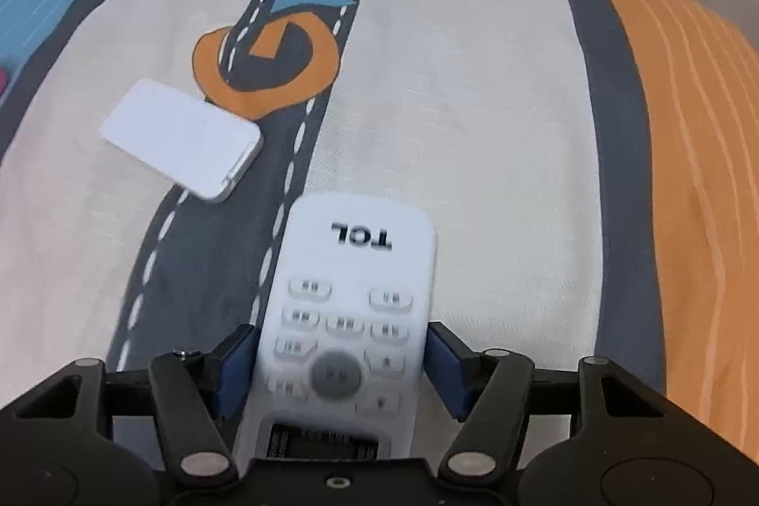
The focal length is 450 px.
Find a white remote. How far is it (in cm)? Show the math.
Position in the image: (352, 308)
Edges: (326, 429), (364, 195)
Span in pixels = √((364 - 326)² + (429 - 195)²) = 237 px
True span ≈ 6.9 cm
Distance = focal length × true span / span in pixels = 450 × 6.9 / 237 = 13.1 cm
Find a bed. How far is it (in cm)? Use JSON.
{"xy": [464, 114], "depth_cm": 19.6}
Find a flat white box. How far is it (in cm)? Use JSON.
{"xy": [182, 138], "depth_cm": 19.1}
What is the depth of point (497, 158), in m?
0.181
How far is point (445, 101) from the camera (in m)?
0.201
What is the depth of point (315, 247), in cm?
12.9
